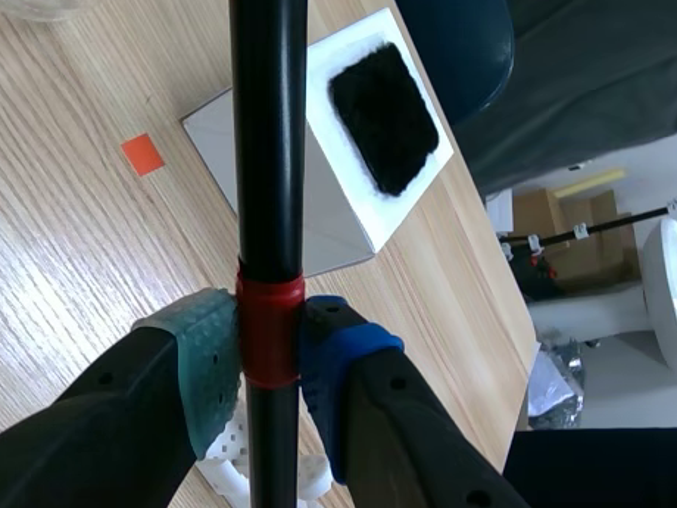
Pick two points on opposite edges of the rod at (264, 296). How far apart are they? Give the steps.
Actual size ≈ 1.3 cm
Opposite edges: (237, 296), (303, 296)
Apparent size = 303 - 237 = 66 px
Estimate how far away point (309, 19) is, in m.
0.451
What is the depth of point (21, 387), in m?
0.238
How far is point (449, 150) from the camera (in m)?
0.423
